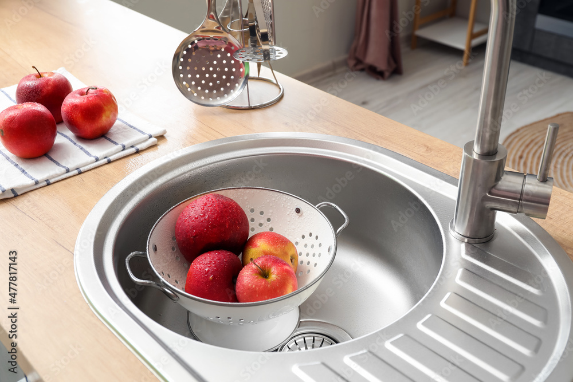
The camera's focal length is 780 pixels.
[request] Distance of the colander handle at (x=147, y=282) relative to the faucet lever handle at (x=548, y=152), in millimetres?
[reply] I get 452 mm.
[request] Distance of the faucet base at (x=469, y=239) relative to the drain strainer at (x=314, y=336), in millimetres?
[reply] I get 219 mm.
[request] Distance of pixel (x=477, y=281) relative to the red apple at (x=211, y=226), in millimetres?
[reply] I get 310 mm.
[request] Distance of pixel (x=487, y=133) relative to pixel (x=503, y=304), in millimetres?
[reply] I get 184 mm.
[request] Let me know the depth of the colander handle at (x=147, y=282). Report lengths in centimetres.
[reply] Roughly 86.2 cm.
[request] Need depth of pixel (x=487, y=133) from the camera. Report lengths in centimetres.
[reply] Around 84.1 cm.
